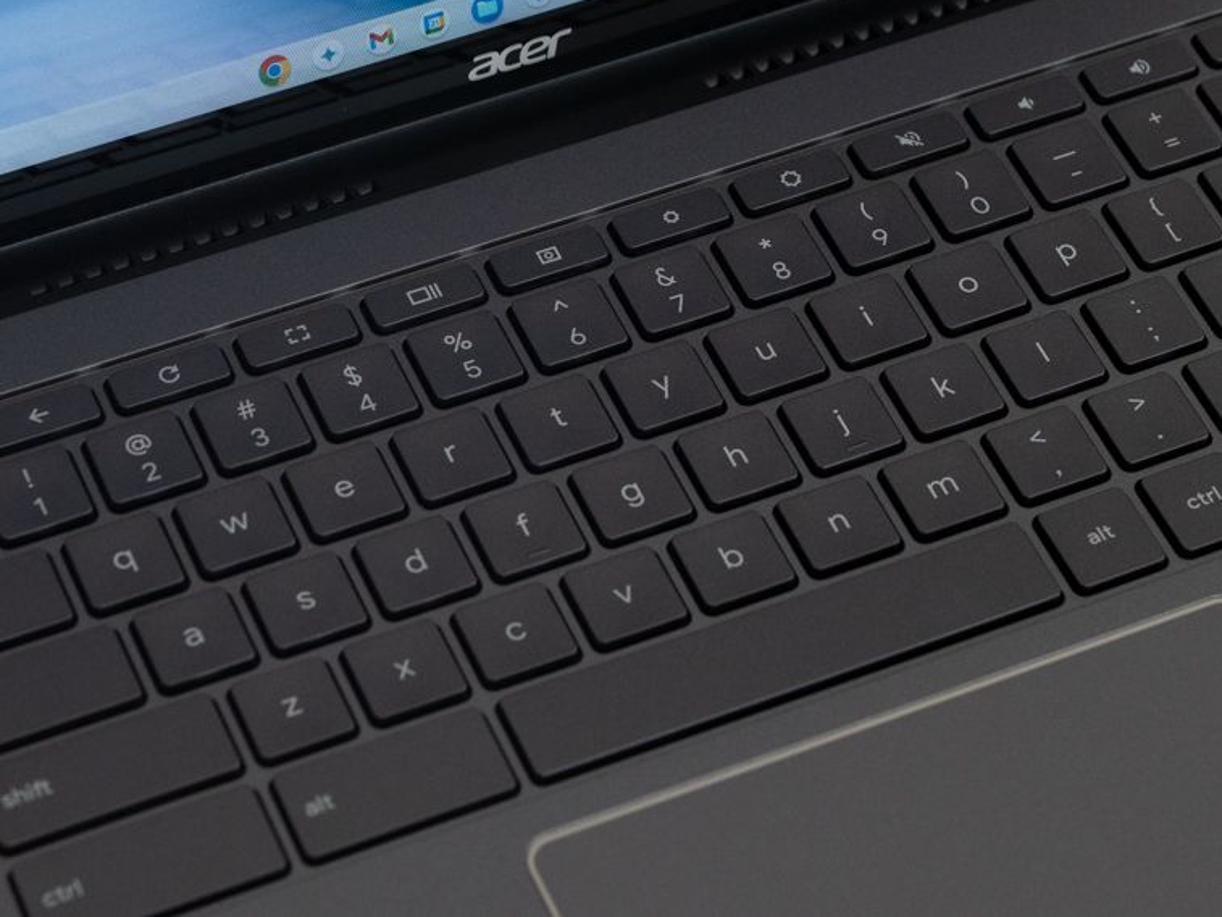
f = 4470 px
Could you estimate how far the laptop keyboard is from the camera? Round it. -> 0.77 meters
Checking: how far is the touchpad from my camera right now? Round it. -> 0.73 meters
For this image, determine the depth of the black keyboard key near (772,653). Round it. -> 0.74 meters
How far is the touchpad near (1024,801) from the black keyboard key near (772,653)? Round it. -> 0.05 meters
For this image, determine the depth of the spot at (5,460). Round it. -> 0.76 meters
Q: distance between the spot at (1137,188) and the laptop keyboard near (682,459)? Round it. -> 0.10 meters
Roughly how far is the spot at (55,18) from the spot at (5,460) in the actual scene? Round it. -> 0.08 meters
